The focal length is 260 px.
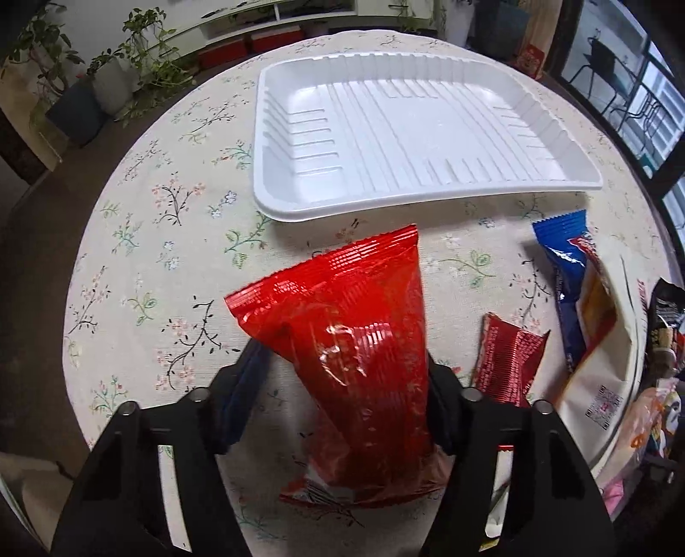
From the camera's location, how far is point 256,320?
8.6 cm

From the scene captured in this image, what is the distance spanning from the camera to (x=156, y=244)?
156 millimetres

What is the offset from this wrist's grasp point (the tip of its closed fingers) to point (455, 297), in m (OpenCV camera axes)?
(0.067, -0.023, 0.003)

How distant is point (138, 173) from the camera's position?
0.191m

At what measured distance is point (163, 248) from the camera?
0.155m

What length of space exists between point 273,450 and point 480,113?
0.313 m

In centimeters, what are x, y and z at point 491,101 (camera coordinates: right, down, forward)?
(17.3, -19.2, 20.2)

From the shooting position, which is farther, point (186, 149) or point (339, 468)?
point (186, 149)

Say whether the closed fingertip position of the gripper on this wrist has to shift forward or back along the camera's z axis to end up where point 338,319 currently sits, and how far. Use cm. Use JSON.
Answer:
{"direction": "back", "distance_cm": 5.0}

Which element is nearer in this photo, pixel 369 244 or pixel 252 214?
pixel 369 244

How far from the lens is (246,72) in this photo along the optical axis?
0.256m

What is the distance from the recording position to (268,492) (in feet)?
0.331

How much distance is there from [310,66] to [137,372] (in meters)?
0.292

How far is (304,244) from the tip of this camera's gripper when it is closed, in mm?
60

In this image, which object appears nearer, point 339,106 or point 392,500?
point 392,500

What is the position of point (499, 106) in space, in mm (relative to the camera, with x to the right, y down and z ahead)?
(182, -186, 199)

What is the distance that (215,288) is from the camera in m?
0.145

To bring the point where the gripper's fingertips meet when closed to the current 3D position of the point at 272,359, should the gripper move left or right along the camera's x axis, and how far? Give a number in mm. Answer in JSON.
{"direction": "left", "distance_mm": 31}

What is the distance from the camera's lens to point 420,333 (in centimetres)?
8.2

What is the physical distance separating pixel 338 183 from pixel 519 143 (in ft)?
0.599

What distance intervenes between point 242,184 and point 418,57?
0.224m

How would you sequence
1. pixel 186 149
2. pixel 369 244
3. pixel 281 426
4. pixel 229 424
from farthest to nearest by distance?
1. pixel 186 149
2. pixel 281 426
3. pixel 369 244
4. pixel 229 424

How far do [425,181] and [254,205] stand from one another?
11.5 centimetres

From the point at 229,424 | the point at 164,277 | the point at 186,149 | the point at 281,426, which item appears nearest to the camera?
the point at 229,424

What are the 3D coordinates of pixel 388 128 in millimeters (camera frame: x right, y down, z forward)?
(44, -118, 183)

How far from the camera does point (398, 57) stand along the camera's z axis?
0.638 feet

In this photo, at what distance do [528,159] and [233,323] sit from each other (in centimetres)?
26.3
